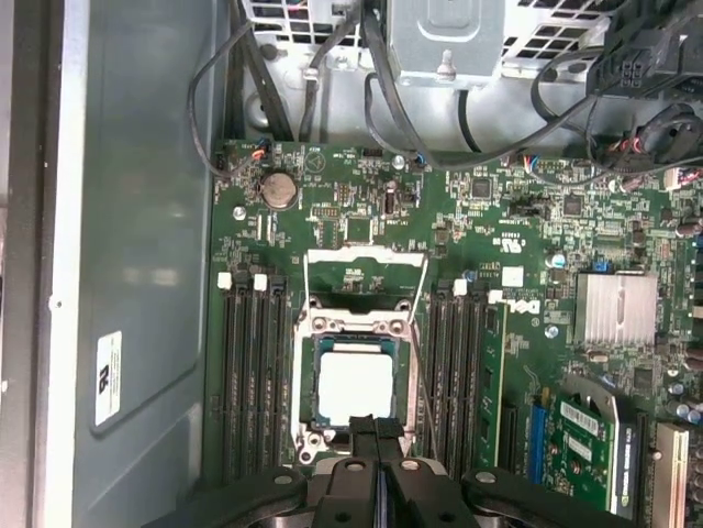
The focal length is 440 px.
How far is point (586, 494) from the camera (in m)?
0.217
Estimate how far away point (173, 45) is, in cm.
20.0
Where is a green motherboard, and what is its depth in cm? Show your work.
Location: (540, 299)
Endpoints: (208, 310), (685, 352)
Size in the image = √((685 − 208)² + (352 − 310)²) = 479 px
True size ≈ 30.4 cm
Depth = focal length × true size / size in the image = 440 × 30.4 / 479 = 27.9 cm
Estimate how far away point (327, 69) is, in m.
0.281
